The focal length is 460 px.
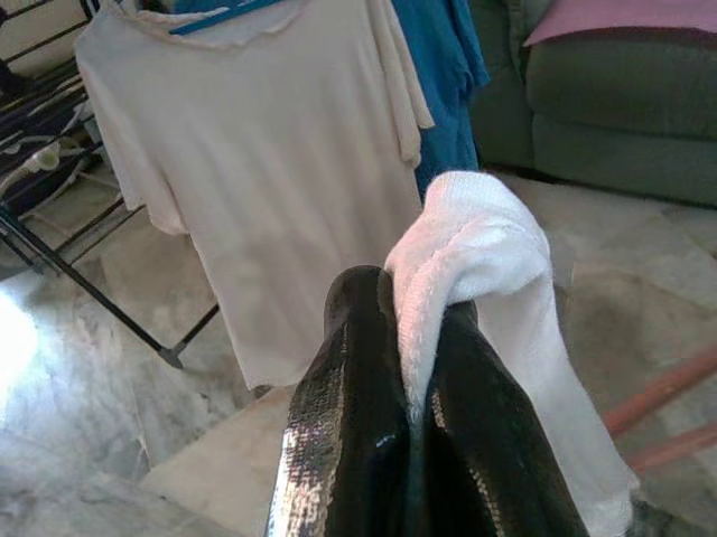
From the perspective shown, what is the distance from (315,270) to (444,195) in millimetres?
731

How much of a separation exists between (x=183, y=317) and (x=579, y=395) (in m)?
1.16

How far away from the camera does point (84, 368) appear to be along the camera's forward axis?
1.12 m

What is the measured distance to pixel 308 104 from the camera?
64.4 centimetres

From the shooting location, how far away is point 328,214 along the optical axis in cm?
76.1

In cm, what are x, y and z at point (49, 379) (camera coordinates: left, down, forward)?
(78.6, 28.3, 112.3)

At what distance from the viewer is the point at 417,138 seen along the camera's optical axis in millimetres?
700

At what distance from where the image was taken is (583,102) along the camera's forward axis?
92.6 cm

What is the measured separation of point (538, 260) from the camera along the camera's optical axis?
3.50 inches

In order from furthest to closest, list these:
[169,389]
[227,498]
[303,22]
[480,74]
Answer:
[169,389] > [227,498] > [480,74] > [303,22]

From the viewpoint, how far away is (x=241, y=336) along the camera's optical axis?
839 mm

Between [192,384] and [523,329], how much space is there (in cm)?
103.2

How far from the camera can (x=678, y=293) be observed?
0.90 meters

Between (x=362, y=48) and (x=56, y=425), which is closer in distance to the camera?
(x=362, y=48)

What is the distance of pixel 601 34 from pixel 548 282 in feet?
3.04

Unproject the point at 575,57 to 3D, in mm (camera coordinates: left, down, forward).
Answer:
(-415, -409, 865)

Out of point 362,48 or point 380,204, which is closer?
point 362,48
